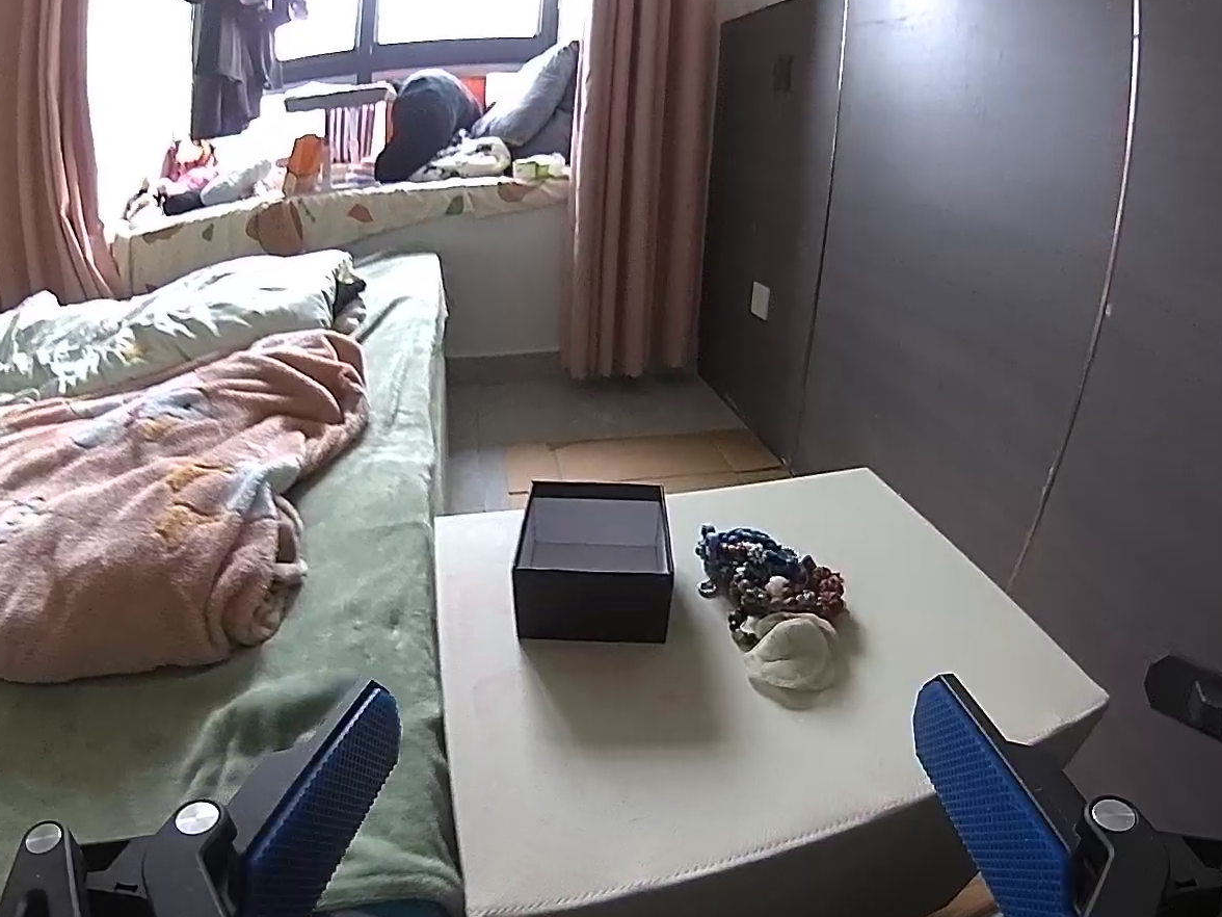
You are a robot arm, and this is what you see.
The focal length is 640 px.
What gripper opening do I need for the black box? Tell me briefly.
Around 4.2 in, I'd say.

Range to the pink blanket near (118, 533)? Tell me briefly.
Depth: 14.0 in.

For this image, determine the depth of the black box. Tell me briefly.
16.9 in.

